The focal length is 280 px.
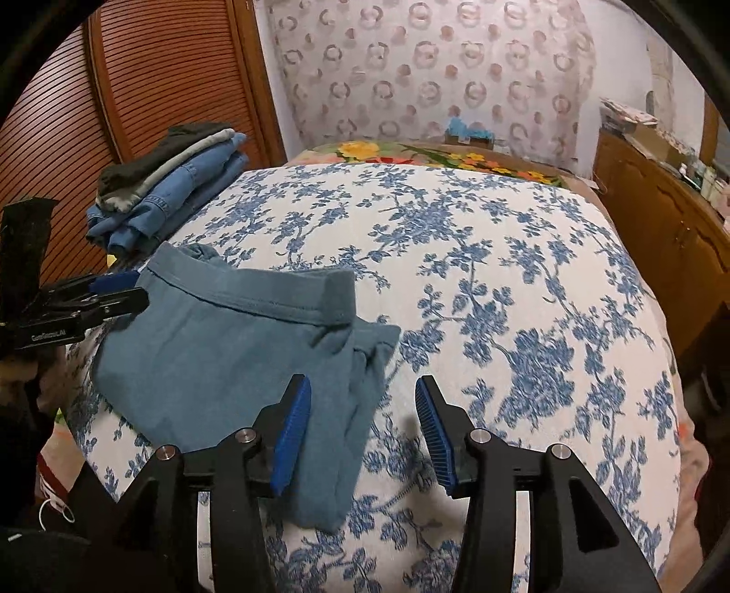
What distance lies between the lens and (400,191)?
0.326 metres

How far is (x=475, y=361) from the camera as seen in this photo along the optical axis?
172mm

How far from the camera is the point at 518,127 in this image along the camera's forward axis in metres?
1.415

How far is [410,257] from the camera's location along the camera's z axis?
0.241 meters

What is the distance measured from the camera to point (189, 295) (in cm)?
20.6

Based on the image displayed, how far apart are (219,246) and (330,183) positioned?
173mm

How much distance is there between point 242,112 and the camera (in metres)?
0.947

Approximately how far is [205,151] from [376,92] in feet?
5.749

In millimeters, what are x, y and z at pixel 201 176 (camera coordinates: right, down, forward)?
(-266, -223, 374)

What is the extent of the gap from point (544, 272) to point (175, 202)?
0.472 meters

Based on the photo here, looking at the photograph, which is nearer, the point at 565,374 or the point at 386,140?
the point at 565,374

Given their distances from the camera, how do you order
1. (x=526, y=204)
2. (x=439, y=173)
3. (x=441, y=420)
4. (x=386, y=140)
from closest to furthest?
(x=441, y=420) < (x=526, y=204) < (x=439, y=173) < (x=386, y=140)

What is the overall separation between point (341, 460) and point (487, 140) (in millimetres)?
1939

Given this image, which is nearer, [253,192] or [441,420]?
[441,420]

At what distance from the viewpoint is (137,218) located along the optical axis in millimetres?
294

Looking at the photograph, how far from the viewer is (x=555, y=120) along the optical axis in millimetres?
1251

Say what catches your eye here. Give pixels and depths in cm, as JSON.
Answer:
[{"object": "pants", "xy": [219, 356], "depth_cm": 16.9}]

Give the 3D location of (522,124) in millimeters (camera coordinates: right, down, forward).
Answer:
(1066, -1265, 1393)
